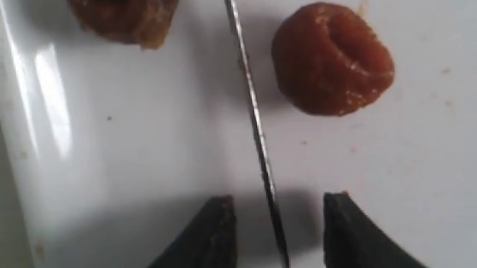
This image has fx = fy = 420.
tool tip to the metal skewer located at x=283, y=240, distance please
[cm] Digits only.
0.9
